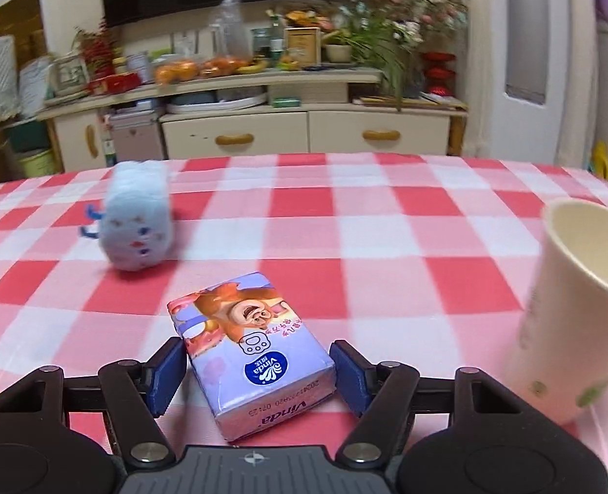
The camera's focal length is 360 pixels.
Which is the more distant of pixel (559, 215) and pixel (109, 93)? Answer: pixel (109, 93)
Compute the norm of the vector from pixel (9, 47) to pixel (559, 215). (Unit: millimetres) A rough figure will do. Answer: 1937 millimetres
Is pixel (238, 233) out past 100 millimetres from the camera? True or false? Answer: true
